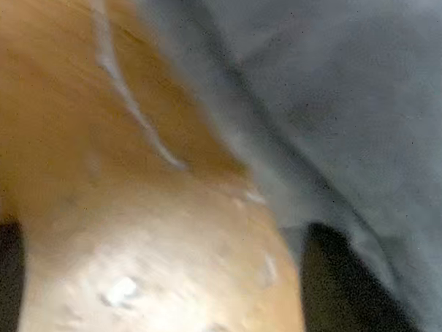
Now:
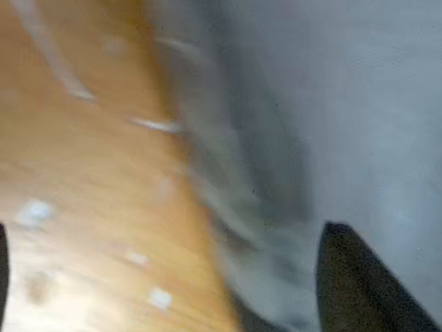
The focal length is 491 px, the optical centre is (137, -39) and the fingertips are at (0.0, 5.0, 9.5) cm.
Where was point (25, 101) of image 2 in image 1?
[111, 168]
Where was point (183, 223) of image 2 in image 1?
[287, 305]
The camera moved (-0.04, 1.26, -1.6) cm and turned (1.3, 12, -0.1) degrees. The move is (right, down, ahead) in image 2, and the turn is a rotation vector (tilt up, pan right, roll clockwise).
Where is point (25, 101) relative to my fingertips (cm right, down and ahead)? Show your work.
Match in image 1: (111, 168)
Lens distortion: small
Corrected for the turn = (111, 168) rotated by (-1.3, -12, 0.1) degrees = (4, 189)
Parallax in y = 189 - 101 = 88 px
Pixels from centre = 189 - (-39) = 228 px
Depth = (focal length * move down - pixels from centre * move ahead) / parallax = (491 * 1.26 - 228 * (-1.6)) / 88 = (618.66 - (-364.8)) / 88 = 983.46 / 88 = 11.2 cm
Right of the camera ≈ -2.6 cm
Down from the camera ≈ 3.0 cm
Offset = (right, down, depth) - fingertips = (-2.6, 3.0, 11.2) - (0.0, 5.0, 9.5) = (-2.6, -2.0, 1.7) cm
Is that point where the fingertips would close? no
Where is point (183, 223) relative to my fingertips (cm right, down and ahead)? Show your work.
Match in image 1: (287, 305)
Lens distortion: small
Corrected for the turn = (287, 305) rotated by (-1.3, -12, 0.1) degrees = (181, 308)
Parallax in y = 308 - 223 = 85 px
Pixels from centre = 308 - (-39) = 347 px
Depth = (focal length * move down - pixels from centre * move ahead) / parallax = (491 * 1.26 - 347 * (-1.6)) / 85 = (618.66 - (-555.2)) / 85 = 1173.86 / 85 = 13.8 cm
Right of the camera ≈ 1.3 cm
Down from the camera ≈ 6.9 cm
Offset = (right, down, depth) - fingertips = (1.3, 6.9, 13.8) - (0.0, 5.0, 9.5) = (1.3, 1.9, 4.3) cm
Is that point where the fingertips would close? no
